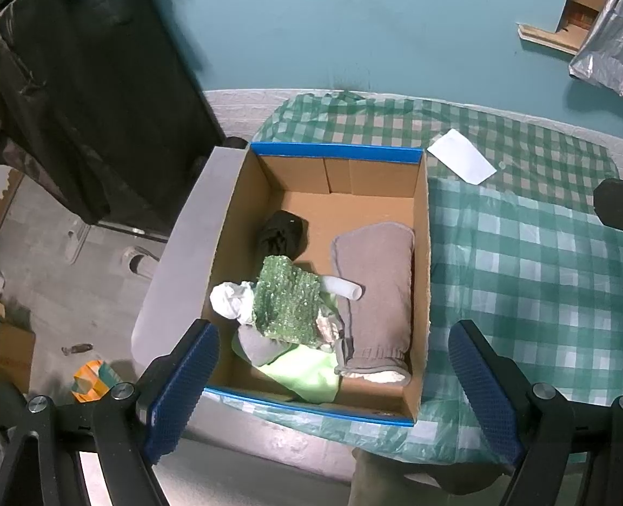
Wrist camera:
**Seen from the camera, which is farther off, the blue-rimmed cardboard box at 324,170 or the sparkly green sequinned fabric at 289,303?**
the blue-rimmed cardboard box

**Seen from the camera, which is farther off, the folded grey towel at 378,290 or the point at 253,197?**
the point at 253,197

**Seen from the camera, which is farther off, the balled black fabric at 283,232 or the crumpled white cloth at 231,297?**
the balled black fabric

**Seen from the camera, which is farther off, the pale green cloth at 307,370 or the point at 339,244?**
the point at 339,244

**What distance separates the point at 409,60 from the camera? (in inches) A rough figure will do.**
31 in

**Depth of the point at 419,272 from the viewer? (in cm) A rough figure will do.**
35 cm

